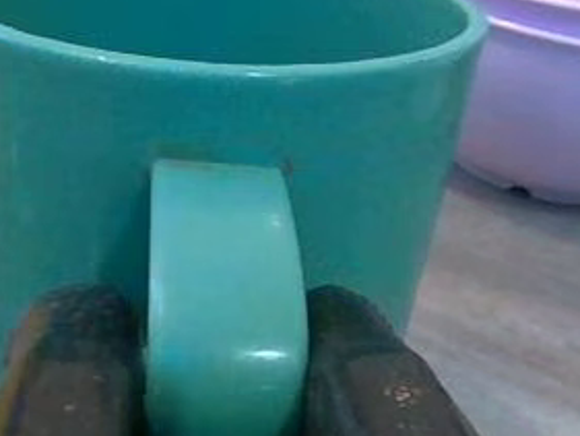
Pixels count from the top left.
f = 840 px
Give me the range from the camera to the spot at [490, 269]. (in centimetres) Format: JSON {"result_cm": 25.6}
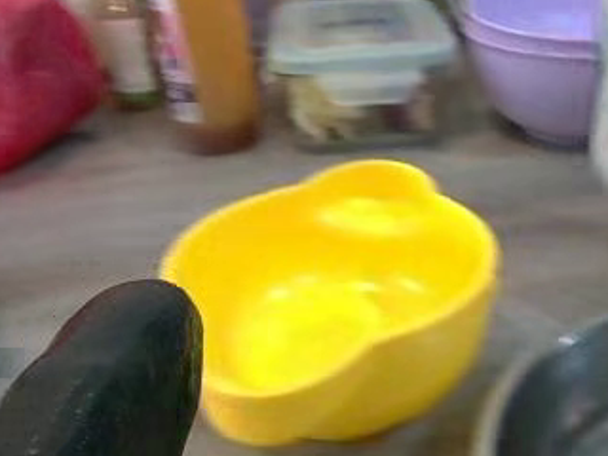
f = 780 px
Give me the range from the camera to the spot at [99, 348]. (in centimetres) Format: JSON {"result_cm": 7.9}
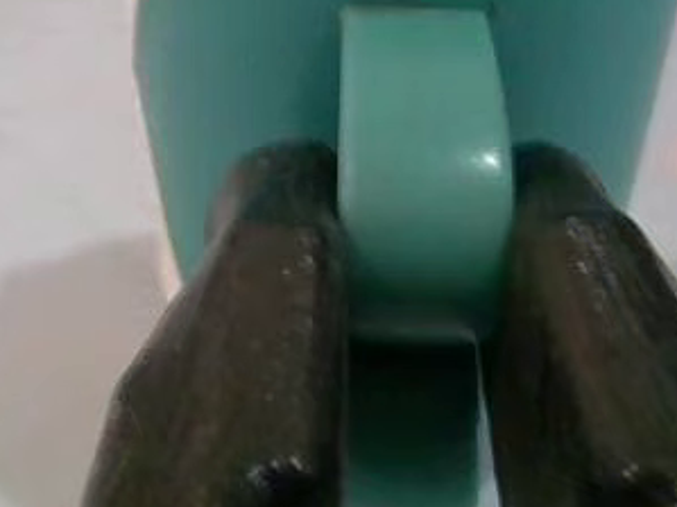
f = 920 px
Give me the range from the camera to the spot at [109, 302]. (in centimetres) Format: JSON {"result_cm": 19.4}
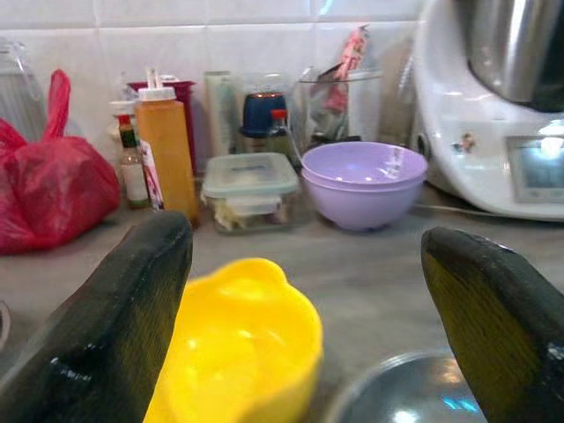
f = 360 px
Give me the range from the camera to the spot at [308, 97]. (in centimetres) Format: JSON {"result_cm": 62.0}
